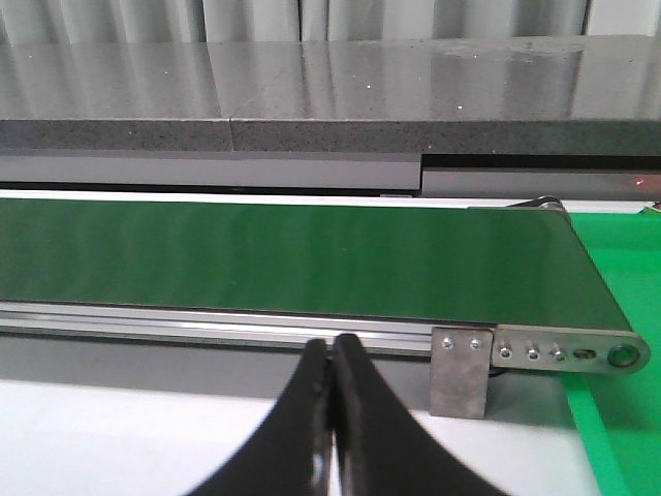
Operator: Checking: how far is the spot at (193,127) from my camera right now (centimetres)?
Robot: Approximately 59.5 cm.
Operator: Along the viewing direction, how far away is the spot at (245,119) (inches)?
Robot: 23.0 in from the camera.
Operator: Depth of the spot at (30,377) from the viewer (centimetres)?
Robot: Its depth is about 36.2 cm.
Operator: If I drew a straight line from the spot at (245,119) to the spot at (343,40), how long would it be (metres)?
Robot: Estimated: 0.607 m.
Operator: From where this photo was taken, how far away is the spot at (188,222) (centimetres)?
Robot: 41.1 cm.
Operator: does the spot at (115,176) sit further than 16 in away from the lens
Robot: yes
